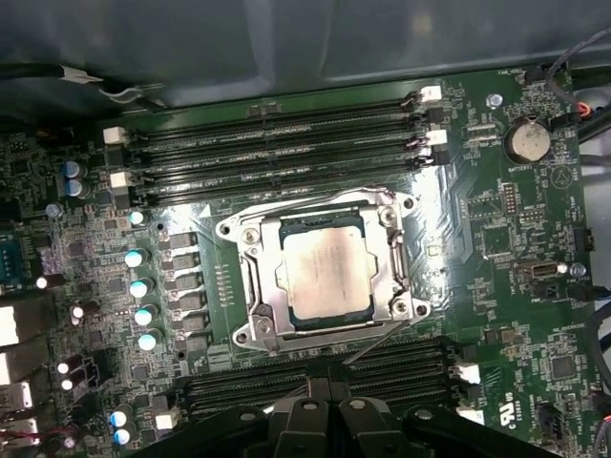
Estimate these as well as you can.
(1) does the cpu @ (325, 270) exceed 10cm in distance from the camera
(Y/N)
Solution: Y.
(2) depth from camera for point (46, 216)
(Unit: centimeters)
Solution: Point (46, 216) has a depth from the camera of 18.9cm.
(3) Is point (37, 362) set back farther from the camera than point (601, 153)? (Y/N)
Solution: N.
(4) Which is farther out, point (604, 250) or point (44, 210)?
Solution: Of point (604, 250) and point (44, 210), the more distant from the viewpoint is point (604, 250).
